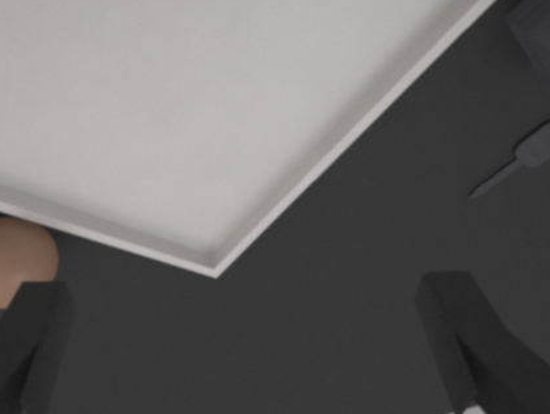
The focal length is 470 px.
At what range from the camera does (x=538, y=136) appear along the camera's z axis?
0.266 m

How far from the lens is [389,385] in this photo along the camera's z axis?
48.0cm

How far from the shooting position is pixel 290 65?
0.647 ft

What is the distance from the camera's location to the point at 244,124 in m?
0.213

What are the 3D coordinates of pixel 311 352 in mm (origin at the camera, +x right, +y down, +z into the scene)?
(29, 120, 394)

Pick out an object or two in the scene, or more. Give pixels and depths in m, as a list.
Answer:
- ball (5, 259): 0.194 m
- tray (110, 19): 0.165 m
- key (529, 151): 0.273 m

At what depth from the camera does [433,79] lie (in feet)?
0.739

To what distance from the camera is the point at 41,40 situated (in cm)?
16.4

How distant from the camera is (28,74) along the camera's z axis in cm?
17.1

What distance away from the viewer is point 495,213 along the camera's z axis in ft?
1.028
